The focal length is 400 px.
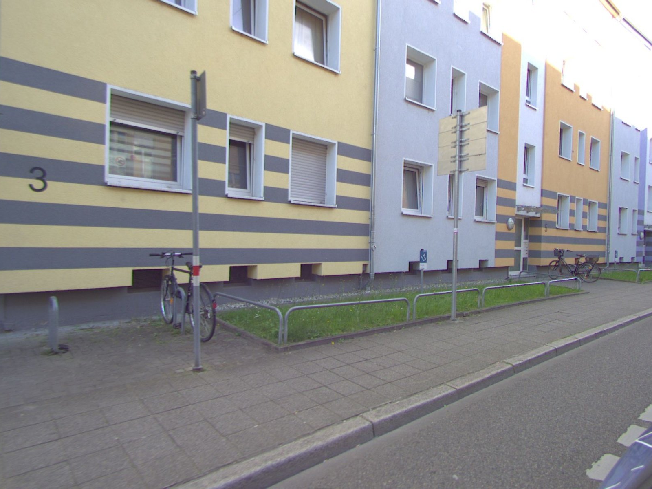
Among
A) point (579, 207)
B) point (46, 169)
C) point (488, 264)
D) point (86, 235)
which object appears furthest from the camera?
point (579, 207)

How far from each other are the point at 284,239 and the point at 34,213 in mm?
3977

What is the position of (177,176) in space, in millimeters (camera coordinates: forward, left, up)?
(6687, 2466, 1090)

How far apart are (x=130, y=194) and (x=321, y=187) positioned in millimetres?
3990

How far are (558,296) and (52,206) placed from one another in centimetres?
1068

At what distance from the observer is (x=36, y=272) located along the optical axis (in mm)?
5175

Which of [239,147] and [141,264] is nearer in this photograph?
[141,264]

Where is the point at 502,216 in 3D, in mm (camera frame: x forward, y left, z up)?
(13192, -5724, 889)

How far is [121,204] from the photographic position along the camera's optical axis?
582 cm

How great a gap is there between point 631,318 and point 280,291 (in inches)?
274

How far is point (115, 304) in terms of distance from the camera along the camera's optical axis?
5.95 meters

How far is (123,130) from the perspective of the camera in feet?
20.5

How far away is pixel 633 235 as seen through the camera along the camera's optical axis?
70.8 ft

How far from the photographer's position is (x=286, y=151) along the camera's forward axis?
7.72 m

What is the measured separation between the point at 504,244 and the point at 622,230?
11731 millimetres

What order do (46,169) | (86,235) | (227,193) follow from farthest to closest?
(227,193) → (86,235) → (46,169)

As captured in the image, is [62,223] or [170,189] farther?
[170,189]

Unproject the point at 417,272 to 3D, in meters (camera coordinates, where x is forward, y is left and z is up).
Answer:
(10.91, -2.47, -0.74)

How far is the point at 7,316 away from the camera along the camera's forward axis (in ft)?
16.6

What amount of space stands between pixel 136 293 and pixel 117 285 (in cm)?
37

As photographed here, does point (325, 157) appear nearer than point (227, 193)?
No

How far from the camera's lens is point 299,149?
8343 millimetres

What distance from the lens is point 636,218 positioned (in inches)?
880
